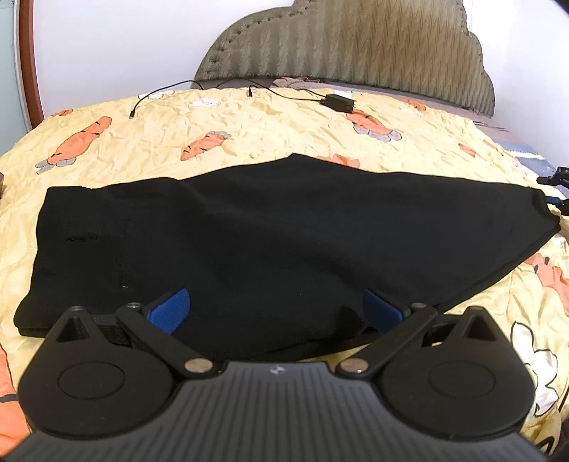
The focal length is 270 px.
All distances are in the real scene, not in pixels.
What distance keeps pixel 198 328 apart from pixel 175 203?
113 mm

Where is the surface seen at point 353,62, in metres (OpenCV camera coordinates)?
(0.354, -0.750, 1.000)

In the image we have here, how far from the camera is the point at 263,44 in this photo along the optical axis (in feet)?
2.85

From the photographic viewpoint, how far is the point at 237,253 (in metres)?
0.19

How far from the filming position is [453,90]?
1.20 meters

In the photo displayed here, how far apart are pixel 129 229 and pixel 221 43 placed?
0.96 m

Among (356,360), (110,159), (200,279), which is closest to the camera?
(356,360)

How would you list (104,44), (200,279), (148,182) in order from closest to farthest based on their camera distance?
(200,279), (148,182), (104,44)

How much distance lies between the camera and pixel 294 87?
0.94 m

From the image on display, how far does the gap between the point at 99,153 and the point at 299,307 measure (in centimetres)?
37.6

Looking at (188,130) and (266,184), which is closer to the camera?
(266,184)

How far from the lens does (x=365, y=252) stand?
20.7cm

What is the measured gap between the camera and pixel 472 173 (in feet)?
1.26

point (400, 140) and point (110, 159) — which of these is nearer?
point (110, 159)

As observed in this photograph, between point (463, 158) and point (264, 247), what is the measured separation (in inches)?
19.27

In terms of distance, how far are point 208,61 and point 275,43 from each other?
0.28 m

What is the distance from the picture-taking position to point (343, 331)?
0.15 metres

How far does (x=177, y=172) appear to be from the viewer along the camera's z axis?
0.999ft

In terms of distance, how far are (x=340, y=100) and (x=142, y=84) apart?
0.80 metres

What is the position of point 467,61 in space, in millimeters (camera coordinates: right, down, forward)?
(1188, -1026, 1073)

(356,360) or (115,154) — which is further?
(115,154)

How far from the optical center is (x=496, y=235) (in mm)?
243

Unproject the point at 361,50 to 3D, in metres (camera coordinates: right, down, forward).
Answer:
(0.392, -0.802, 0.968)
